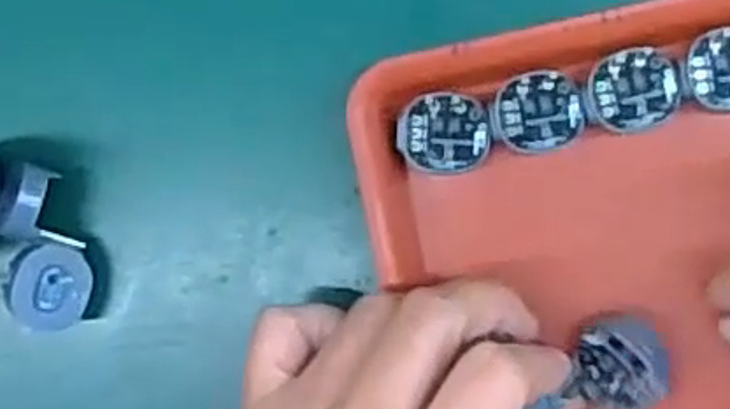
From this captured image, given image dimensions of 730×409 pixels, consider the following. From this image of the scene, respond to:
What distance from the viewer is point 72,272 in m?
0.36

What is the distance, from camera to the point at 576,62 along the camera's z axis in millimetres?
337

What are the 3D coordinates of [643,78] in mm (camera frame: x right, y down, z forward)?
(85, -39, 339)

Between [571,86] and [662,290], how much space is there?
7.5 centimetres

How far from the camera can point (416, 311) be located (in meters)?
0.30

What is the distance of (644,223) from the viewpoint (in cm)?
36.4

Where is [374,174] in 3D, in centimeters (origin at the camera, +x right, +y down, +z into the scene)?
(0.3, -0.9, 34.5)

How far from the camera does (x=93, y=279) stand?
1.208ft

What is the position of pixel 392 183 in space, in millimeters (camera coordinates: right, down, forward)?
(9, -7, 349)

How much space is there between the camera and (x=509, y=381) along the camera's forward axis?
0.29 m

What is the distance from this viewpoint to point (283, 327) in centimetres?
32.6

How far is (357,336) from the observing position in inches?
12.38

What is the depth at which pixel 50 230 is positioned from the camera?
14.21 inches

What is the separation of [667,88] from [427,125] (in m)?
0.07
